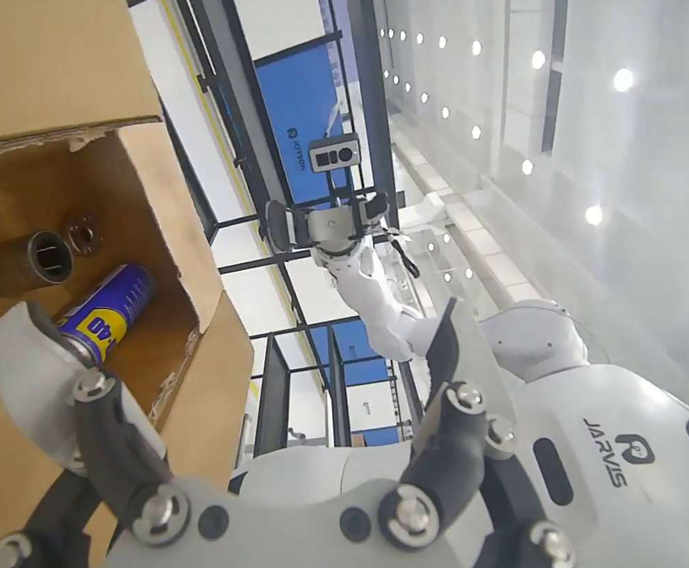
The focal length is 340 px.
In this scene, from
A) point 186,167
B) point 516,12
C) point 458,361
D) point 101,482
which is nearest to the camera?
point 101,482

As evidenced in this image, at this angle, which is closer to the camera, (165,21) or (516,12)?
(165,21)

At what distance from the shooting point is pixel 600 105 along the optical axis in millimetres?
4326

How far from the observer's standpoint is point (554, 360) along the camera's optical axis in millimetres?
527

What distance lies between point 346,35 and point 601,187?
155.60 inches

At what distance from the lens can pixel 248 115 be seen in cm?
88.3

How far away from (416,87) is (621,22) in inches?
114.13

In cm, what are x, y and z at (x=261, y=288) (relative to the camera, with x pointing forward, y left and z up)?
(303.9, 77.1, -4.2)

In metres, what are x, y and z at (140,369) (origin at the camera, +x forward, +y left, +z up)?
(0.290, 0.194, -0.082)

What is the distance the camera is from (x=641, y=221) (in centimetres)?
438.5

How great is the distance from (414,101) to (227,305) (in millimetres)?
6704

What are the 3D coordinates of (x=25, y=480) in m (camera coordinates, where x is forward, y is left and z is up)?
(0.131, 0.154, -0.097)

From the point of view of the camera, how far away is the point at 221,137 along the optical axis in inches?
110.16

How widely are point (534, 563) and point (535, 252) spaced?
6.31m

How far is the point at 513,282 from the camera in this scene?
5.62 m

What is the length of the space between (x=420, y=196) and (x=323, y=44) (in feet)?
14.35

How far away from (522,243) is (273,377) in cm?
525.6

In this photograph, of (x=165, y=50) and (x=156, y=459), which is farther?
(x=165, y=50)

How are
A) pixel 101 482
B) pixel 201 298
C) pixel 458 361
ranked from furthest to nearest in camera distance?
pixel 201 298
pixel 458 361
pixel 101 482

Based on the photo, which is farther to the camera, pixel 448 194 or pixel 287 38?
pixel 448 194

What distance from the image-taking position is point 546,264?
5519 mm

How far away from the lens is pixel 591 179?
4.74 m

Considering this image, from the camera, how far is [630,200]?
442.2cm
